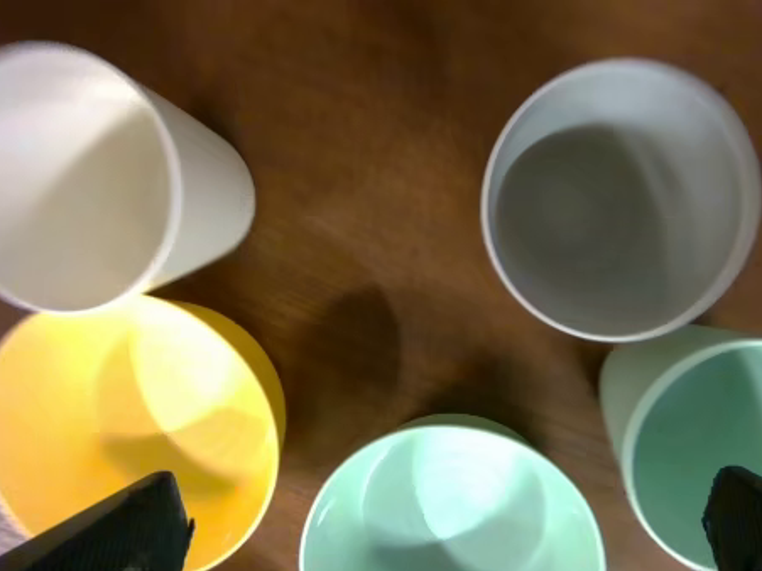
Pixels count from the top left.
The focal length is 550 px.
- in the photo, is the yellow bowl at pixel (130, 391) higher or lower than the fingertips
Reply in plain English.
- In the photo, the yellow bowl at pixel (130, 391) appears higher than the fingertips.
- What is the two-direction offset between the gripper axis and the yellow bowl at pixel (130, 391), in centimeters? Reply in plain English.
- The in-plane displacement from the gripper axis to the yellow bowl at pixel (130, 391) amounts to 15 centimeters left and 8 centimeters down.
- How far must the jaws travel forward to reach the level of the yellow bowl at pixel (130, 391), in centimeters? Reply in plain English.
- In the pointing direction, the distance still to close between the jaws and the yellow bowl at pixel (130, 391) is 14 centimeters.
